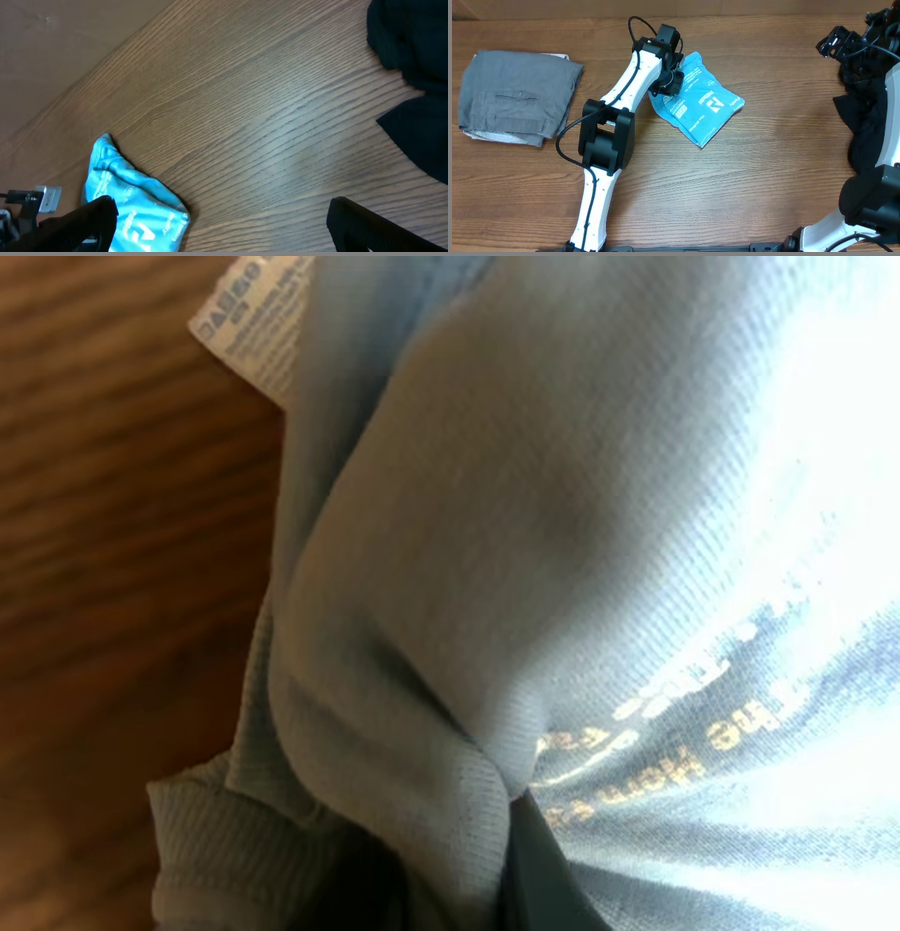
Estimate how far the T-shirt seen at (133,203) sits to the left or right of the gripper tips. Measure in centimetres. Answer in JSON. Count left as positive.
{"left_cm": 15.0}

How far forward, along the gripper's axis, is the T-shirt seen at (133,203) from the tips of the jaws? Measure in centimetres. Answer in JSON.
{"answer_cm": 21.7}

